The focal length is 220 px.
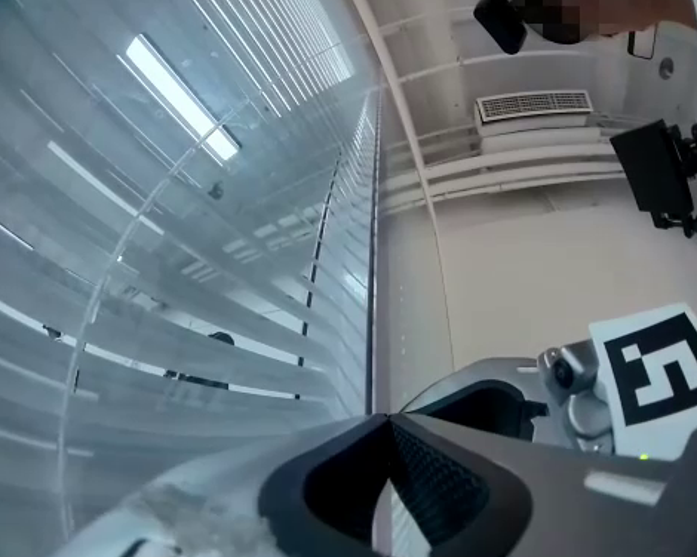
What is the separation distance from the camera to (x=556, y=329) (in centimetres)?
130.0

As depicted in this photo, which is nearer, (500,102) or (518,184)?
(500,102)

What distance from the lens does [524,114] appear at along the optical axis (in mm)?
1349

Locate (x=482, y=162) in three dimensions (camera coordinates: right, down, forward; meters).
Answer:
(1.172, -1.085, 1.687)

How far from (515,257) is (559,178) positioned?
1002mm

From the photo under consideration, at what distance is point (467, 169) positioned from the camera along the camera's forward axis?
177.9 centimetres

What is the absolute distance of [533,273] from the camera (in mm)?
1596

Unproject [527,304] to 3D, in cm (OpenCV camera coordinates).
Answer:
(149.8, 20.1, 151.7)

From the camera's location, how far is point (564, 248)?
1.51m

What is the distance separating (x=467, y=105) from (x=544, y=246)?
160.4 cm

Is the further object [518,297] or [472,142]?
[472,142]

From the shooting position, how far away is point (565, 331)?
125.4cm

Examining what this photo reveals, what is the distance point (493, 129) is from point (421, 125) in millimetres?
754

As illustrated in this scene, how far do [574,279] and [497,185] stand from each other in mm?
1153

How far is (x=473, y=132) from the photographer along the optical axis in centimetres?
194.3

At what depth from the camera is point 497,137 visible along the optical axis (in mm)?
1586

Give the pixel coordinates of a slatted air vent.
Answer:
[531, 107]
